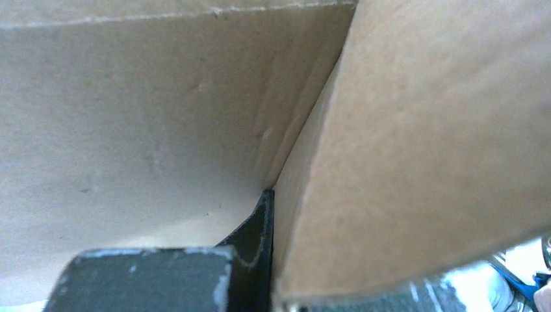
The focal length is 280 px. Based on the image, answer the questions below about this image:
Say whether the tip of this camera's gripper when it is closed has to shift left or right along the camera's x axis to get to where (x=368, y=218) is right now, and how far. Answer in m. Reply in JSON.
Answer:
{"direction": "right", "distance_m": 0.018}

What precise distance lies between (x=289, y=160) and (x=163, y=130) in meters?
0.047

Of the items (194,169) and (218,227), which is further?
(218,227)

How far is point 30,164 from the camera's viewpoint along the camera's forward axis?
72 mm

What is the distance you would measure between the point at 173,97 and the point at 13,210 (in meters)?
0.064

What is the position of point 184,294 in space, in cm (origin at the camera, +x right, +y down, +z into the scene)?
(-1.0, 1.5, 3.0)

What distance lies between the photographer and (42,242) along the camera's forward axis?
0.104 m

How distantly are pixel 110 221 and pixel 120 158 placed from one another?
39mm

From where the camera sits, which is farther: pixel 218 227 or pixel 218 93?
pixel 218 227

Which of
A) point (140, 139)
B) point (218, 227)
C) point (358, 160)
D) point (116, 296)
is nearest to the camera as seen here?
point (116, 296)

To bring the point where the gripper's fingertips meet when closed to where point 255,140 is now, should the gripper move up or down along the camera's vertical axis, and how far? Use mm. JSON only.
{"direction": "up", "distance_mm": 24}

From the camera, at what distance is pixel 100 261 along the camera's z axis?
33 mm

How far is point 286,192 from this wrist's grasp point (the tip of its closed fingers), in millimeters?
48

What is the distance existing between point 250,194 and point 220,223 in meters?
0.025

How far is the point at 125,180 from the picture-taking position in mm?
89

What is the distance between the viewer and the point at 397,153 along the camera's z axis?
5.1 centimetres

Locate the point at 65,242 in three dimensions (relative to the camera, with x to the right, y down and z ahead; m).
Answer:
(-0.083, 0.033, 0.108)

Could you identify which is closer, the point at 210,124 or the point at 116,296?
the point at 116,296

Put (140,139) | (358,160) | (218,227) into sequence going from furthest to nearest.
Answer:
(218,227) → (140,139) → (358,160)

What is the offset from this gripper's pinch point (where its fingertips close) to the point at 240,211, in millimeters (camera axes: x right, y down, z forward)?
(-17, 7, -17)

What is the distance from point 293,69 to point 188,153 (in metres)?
0.041

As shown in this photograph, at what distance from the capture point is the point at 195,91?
72 millimetres

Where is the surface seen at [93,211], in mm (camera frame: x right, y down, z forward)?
(-65, 19, 96)

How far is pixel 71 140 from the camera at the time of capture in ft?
0.230

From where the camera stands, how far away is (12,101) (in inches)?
2.31

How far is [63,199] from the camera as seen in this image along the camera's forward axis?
0.086 meters
